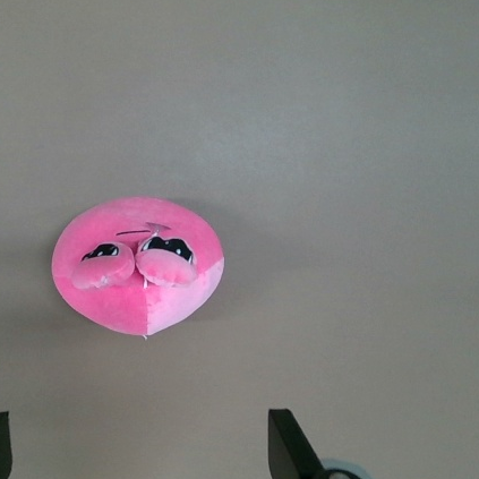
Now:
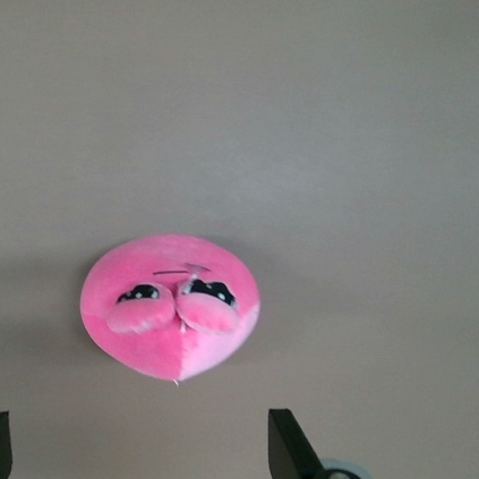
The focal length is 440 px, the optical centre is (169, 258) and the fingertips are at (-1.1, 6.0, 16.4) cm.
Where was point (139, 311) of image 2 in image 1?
[99, 268]
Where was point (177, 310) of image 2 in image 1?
[137, 266]
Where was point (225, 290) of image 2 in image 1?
[183, 246]
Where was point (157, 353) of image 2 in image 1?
[124, 309]
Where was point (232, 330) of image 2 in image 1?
[189, 282]
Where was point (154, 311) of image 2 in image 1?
[113, 267]
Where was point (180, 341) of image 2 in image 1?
[144, 296]
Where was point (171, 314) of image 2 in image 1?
[131, 269]
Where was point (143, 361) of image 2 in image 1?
[111, 318]
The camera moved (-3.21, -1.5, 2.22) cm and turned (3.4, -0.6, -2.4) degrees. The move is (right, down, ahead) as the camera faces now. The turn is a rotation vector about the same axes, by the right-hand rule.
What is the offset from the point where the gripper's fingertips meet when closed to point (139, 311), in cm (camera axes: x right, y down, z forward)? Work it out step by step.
Match in image 1: (99, 268)
Lens distortion: small
With the camera's turn undone = (99, 268) rotated by (-3.4, 0.6, 2.4) degrees = (103, 291)
Parallax in x = 103 - 139 = -36 px
Pixels from centre = 103 - 169 = -66 px
Depth = (focal length × move right - pixels from centre × move ahead) / parallax = (440 × (-3.21) - (-66) × 2.22) / (-36) = (-1412.4 - (-146.52)) / (-36) = -1265.88 / (-36) = 35.2 cm
Right of the camera = (x - centre x) × depth / focal length = (139 - 169) × 35.2 / 440 = -2.4 cm
Down from the camera = (y - centre y) × depth / focal length = (311 - 258) × 35.2 / 440 = 4.2 cm
Offset = (right, down, depth) - fingertips = (-2.4, 4.2, 35.2) - (-1.1, 6.0, 16.4) = (-1.3, -1.8, 18.8) cm
Would the fingertips close on that exact spot? no
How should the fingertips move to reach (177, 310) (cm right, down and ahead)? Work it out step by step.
Match in image 1: (137, 266)
Lens distortion: small
With the camera's turn undone = (137, 266) rotated by (-3.4, 0.6, 2.4) degrees = (141, 291)
Parallax in x = 141 - 177 = -36 px
Pixels from centre = 141 - 169 = -28 px
Depth = (focal length × move right - pixels from centre × move ahead) / parallax = (440 × (-3.21) - (-28) × 2.22) / (-36) = (-1412.4 - (-62.16)) / (-36) = -1350.24 / (-36) = 37.5 cm
Right of the camera = (x - centre x) × depth / focal length = (177 - 169) × 37.5 / 440 = 0.7 cm
Down from the camera = (y - centre y) × depth / focal length = (310 - 258) × 37.5 / 440 = 4.4 cm
Offset = (right, down, depth) - fingertips = (0.7, 4.4, 37.5) - (-1.1, 6.0, 16.4) = (1.8, -1.6, 21.1) cm
Would the fingertips close on that exact spot? no
